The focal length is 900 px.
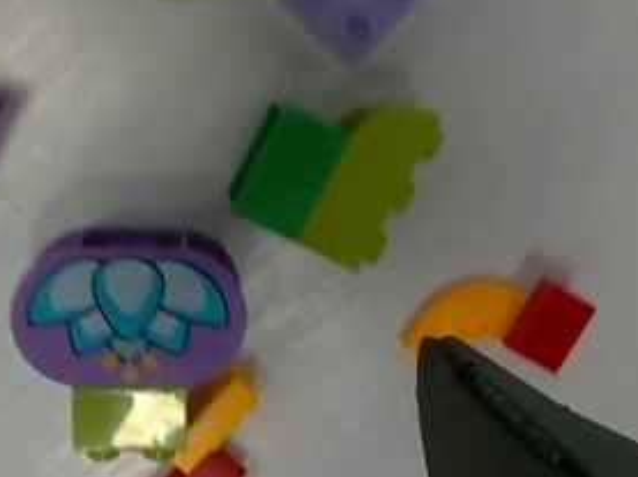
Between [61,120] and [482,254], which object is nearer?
[61,120]

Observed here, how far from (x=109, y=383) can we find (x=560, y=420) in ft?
0.521

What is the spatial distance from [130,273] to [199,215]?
0.123 ft

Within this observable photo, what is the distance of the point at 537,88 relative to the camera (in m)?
0.274

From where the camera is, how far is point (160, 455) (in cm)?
25.1

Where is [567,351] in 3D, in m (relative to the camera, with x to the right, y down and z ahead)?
(0.072, 0.033, 0.272)

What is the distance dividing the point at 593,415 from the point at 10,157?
0.654ft

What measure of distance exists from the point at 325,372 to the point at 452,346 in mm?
143

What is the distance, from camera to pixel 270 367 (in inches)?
10.99

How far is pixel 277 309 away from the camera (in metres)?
0.276

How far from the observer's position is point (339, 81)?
26.5cm

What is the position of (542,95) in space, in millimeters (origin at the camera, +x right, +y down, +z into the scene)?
(65, -42, 275)

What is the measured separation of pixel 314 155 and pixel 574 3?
0.310ft

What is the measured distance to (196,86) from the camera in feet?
0.850

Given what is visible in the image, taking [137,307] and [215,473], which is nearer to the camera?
[137,307]

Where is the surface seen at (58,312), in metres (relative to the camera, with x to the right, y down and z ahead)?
(-0.069, 0.020, 0.235)

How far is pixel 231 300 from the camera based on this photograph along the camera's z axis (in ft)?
0.792

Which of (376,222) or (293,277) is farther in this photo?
(293,277)

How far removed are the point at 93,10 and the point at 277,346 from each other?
11.4cm

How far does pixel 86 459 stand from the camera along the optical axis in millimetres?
276

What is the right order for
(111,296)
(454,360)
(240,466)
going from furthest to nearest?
1. (240,466)
2. (111,296)
3. (454,360)

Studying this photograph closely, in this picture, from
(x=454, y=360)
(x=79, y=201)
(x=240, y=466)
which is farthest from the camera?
(x=240, y=466)

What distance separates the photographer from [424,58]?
26.7cm
